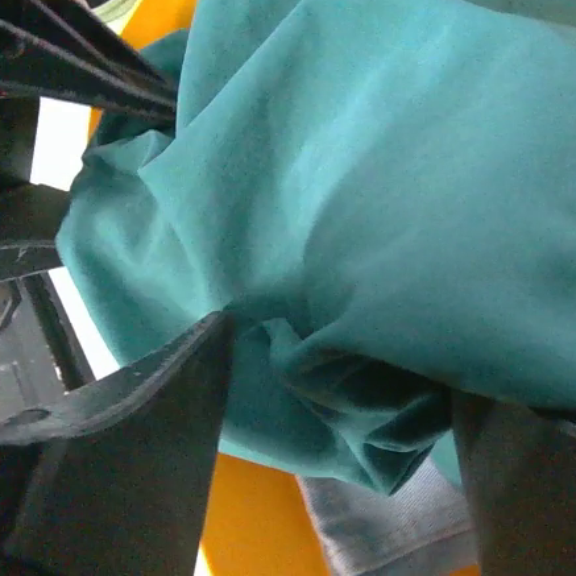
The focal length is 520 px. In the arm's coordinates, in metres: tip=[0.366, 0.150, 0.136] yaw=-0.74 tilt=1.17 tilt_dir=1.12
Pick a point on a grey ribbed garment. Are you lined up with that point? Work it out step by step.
Grey ribbed garment: pixel (380, 523)
Where the gripper would land, going straight down: (335, 321)
Error right in the image ≈ -0.029 m (measured in the arm's xy plane; from this camera angle, the point appears right of the landing spot)
Error up in the image ≈ -0.078 m
Image right, in the arm's axes = (cos(yaw), sin(yaw)) = (cos(-0.74), sin(-0.74)) = (0.738, -0.674)
Image up, in the arm's axes = (-sin(yaw), cos(yaw)) = (0.674, 0.738)
Move = error right × image right + error up × image up = -0.029 × (0.738, -0.674) + (-0.078) × (0.674, 0.738) = (-0.074, -0.038) m
New position = tip + move = (0.366, 0.150) + (-0.074, -0.038) = (0.292, 0.112) m
Distance to move = √((-0.074)² + (-0.038)²) = 0.083 m
Lined up (within 0.02 m)? 0.083 ≥ 0.02, so no
